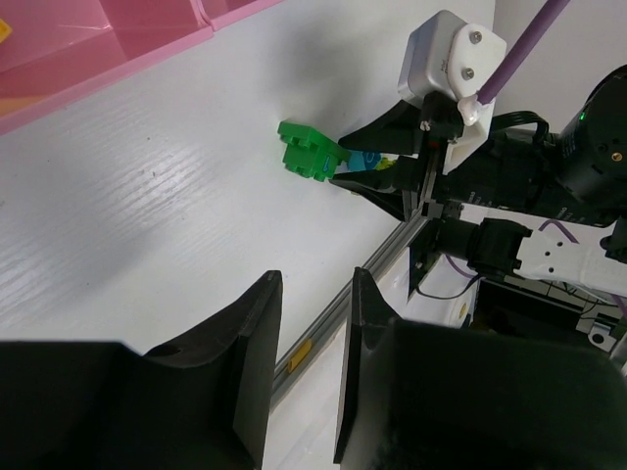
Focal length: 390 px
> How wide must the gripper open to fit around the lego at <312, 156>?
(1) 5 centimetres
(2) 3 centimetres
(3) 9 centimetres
1
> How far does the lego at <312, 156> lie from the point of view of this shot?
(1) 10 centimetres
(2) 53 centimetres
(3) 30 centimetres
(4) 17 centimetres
3
